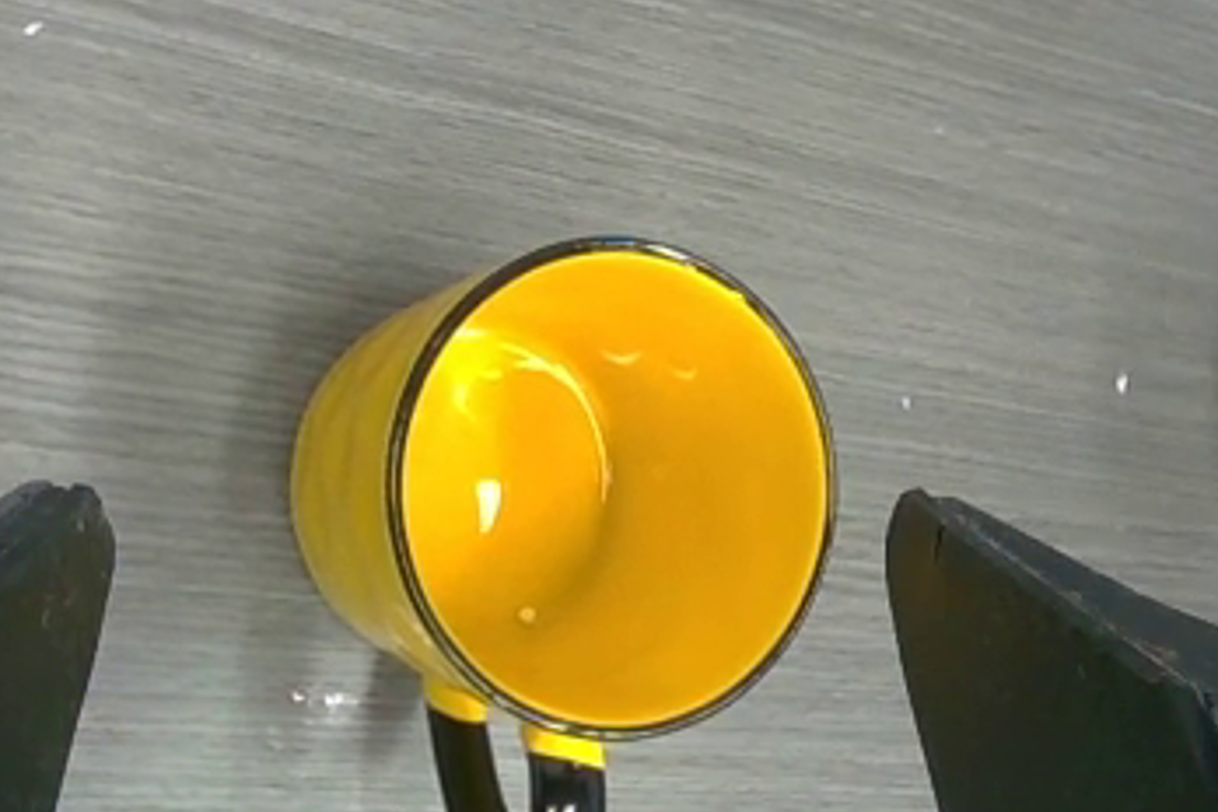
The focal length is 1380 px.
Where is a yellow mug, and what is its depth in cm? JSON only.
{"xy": [565, 470], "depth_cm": 32.0}
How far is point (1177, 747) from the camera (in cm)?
8.9
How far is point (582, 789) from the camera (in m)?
0.241
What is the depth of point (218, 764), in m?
0.292
